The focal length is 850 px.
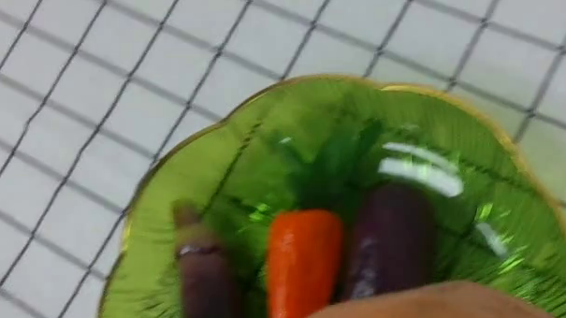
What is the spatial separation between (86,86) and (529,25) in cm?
27.6

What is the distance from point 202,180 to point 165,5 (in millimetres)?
133

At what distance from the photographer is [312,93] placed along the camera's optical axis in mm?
482

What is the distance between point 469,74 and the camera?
0.475 meters

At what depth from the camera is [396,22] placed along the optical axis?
505mm

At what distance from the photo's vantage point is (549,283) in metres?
0.393

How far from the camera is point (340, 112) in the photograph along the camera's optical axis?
47.7 centimetres

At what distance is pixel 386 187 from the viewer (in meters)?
0.446

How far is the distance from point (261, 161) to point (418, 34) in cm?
11.8

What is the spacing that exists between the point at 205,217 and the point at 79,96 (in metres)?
0.131

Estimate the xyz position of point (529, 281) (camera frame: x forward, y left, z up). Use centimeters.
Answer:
(39.9, -12.0, -5.9)

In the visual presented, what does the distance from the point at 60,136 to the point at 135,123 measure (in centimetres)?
5.2

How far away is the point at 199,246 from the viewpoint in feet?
1.553

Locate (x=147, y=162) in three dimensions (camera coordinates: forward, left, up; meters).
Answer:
(0.522, 0.080, -0.003)

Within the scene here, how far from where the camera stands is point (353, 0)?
520mm

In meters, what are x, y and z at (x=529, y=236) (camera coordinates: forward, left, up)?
(0.406, -0.121, -0.037)

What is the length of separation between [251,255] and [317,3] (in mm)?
162

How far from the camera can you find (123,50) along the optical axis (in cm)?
56.0
